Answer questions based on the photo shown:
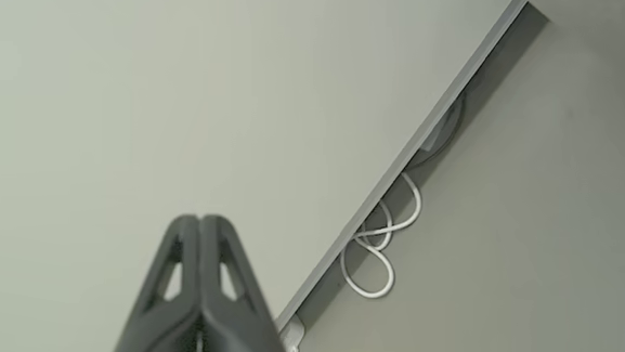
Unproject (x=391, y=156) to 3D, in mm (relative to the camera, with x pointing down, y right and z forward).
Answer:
(-27, 110, 811)

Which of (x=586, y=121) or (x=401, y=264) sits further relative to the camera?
(x=401, y=264)

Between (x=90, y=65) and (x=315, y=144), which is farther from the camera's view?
(x=315, y=144)

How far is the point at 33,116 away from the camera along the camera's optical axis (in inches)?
25.32

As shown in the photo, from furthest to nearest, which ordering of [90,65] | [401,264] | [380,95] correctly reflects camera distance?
[401,264], [380,95], [90,65]

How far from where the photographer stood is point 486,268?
70.7 cm

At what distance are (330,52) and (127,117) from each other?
0.280m

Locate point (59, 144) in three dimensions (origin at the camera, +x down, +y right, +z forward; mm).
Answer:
(-44, -340, 669)

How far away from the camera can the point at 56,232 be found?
0.727 m

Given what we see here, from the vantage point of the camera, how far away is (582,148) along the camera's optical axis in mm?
667

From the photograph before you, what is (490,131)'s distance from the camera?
800 millimetres

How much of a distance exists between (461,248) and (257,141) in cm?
30.9

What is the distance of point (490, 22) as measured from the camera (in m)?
0.755

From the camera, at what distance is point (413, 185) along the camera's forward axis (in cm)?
88.3

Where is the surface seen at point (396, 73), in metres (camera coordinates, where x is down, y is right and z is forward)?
(-0.136, 0.108, 0.752)

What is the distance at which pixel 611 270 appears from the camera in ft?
1.899

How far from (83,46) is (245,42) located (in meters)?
0.202

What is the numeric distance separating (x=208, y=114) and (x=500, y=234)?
15.78 inches

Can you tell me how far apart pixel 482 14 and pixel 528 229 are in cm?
28.1

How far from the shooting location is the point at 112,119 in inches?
26.52

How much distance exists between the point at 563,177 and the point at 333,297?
425 millimetres

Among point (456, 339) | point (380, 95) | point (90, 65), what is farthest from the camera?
point (380, 95)

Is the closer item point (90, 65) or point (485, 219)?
point (90, 65)
